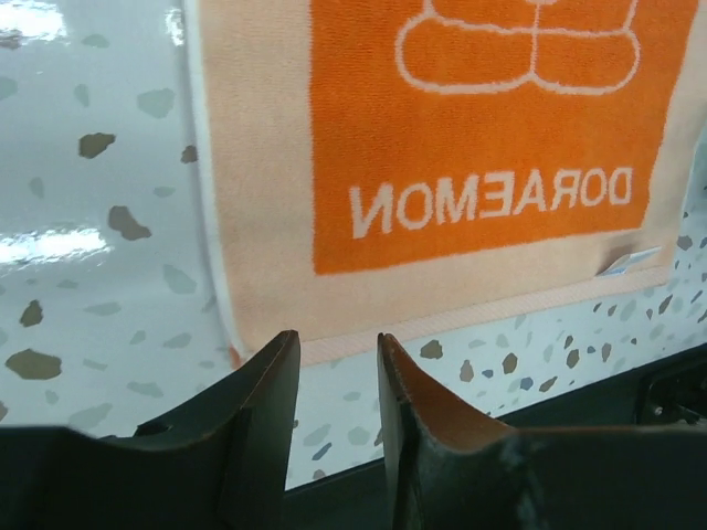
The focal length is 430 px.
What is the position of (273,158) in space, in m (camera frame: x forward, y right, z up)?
(0.207, -0.042, 0.053)

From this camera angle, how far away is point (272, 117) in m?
0.20

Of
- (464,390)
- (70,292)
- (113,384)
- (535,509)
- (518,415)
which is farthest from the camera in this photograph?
(518,415)

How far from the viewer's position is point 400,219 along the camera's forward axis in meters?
0.24

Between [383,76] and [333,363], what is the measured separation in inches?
6.51

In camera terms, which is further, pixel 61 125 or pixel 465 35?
pixel 465 35

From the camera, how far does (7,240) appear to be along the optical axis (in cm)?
17.9

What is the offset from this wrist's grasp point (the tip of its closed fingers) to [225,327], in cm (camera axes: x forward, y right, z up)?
(8.2, -6.4, -0.7)

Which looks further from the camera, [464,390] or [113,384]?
[464,390]

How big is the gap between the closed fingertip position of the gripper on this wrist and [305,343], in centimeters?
10.8

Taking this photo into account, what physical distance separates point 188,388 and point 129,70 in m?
0.16

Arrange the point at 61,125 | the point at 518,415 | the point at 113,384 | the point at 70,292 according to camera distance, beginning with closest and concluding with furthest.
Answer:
the point at 61,125
the point at 70,292
the point at 113,384
the point at 518,415

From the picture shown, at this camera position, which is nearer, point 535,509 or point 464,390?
point 535,509

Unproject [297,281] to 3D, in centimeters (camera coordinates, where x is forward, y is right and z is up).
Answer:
(23.6, -3.4, -0.7)

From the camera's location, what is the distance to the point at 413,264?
25.9 cm

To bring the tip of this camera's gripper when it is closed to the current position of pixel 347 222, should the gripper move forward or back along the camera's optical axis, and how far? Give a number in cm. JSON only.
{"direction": "forward", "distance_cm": 8.1}

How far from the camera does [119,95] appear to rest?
0.18 metres

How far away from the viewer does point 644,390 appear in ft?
1.35

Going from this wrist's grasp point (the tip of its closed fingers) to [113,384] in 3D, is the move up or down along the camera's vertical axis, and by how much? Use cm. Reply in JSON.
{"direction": "down", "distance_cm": 3.5}

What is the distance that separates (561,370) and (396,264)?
0.20 m

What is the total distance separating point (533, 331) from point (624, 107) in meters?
0.17

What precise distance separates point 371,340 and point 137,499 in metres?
0.23

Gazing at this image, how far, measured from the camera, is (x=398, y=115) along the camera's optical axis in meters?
0.22

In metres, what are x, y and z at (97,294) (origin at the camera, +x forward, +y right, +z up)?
(0.200, -0.123, -0.012)

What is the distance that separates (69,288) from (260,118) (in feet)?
0.38

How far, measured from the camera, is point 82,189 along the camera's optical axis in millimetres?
183

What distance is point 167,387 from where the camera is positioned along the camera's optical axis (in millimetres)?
229
